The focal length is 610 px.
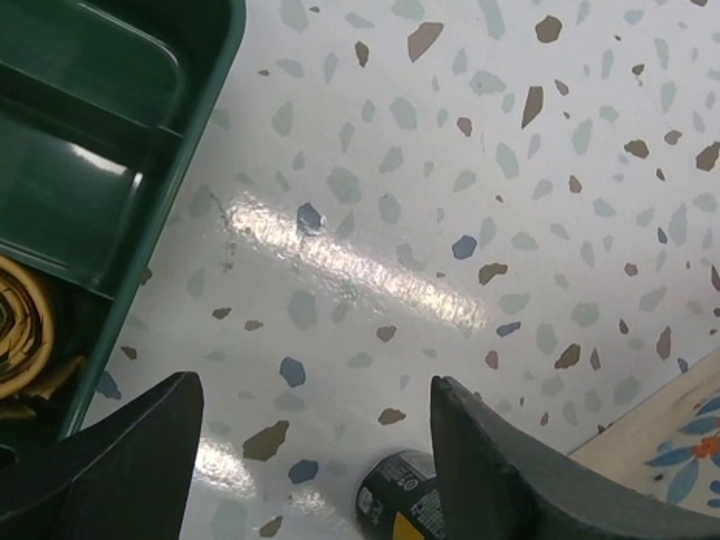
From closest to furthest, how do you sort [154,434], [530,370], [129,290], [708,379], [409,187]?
1. [154,434]
2. [129,290]
3. [409,187]
4. [530,370]
5. [708,379]

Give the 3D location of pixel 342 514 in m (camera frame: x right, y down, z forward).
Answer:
(-0.009, 0.128, 0.310)

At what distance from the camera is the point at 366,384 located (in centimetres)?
31.4

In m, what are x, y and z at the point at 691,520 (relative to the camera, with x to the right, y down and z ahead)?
(0.037, 0.028, 0.066)

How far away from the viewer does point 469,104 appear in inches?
13.04

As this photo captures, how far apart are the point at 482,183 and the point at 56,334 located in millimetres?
227

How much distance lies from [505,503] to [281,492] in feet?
0.781

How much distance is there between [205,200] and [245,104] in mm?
50

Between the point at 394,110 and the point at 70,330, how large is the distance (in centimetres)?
18.8

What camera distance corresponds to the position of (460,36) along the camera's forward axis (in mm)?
329

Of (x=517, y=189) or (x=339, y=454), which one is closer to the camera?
(x=339, y=454)

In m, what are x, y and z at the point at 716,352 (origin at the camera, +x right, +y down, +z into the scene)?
(0.234, 0.054, 0.396)

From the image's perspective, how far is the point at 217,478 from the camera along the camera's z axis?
0.288 meters

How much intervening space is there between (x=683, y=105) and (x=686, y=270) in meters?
0.104

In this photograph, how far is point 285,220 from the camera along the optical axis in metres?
0.297

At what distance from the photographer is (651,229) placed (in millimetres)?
377

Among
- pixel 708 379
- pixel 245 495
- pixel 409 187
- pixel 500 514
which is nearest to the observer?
pixel 500 514

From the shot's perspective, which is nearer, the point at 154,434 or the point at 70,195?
the point at 154,434

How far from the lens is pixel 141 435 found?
102 mm

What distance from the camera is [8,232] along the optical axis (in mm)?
253

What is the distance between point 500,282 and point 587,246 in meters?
0.063

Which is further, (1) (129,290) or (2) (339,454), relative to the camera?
(2) (339,454)

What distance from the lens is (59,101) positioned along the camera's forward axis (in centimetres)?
22.6
